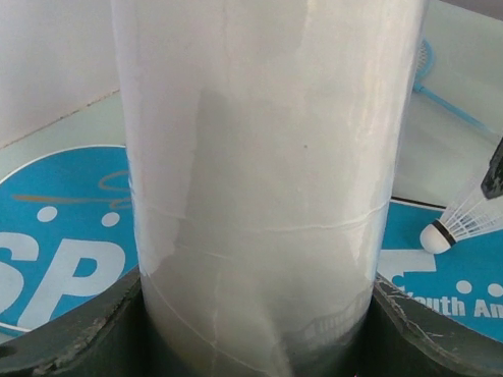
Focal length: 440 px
Question: Is pulling the white shuttlecock at pixel 477,216 to the left in the photo a way to move it away from the tube at pixel 267,53?
Answer: No.

Question: If someone at the camera is told to take the leftmost of the two, which do they pick, the white shuttlecock at pixel 477,216 or the tube at pixel 267,53?
Answer: The tube.

Question: If the camera were focused on the white shuttlecock at pixel 477,216, would switching to the tube at pixel 267,53 mean focusing farther away?
Answer: No.

Question: If the camera were focused on the tube at pixel 267,53, would switching to the white shuttlecock at pixel 477,216 mean focusing nearer?
Answer: No.

